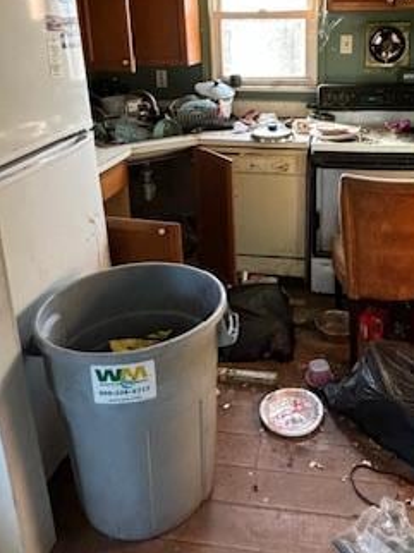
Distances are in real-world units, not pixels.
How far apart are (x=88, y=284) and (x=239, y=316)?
953mm

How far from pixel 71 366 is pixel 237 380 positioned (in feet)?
3.48

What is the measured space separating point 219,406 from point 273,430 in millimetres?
269

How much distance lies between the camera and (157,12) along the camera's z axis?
2.83 meters

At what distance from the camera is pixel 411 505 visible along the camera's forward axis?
171cm

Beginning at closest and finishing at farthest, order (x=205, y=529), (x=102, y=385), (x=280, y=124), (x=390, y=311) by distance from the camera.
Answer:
(x=102, y=385), (x=205, y=529), (x=390, y=311), (x=280, y=124)

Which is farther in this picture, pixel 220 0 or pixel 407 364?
pixel 220 0

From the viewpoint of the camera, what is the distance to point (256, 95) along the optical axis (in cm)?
326

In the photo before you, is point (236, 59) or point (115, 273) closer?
point (115, 273)

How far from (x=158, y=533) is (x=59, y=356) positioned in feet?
2.21

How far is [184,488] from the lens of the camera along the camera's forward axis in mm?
1717

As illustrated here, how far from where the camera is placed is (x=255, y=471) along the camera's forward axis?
1923 millimetres

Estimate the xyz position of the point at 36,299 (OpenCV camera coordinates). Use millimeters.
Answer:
(-492, 51, 1634)

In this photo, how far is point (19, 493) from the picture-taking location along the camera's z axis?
153 centimetres

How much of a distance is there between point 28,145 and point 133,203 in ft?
6.52

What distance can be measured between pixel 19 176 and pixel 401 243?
4.58ft

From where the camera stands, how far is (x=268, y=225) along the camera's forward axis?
9.68 ft

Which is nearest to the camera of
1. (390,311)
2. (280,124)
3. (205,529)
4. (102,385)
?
(102,385)

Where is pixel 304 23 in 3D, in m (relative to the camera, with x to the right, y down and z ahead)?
(0.62, -1.63, 3.01)

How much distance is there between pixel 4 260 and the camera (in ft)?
4.45

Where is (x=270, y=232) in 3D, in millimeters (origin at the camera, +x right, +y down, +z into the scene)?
(375, -264, 2966)

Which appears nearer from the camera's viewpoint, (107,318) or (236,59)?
(107,318)

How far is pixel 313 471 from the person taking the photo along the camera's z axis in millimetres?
1895
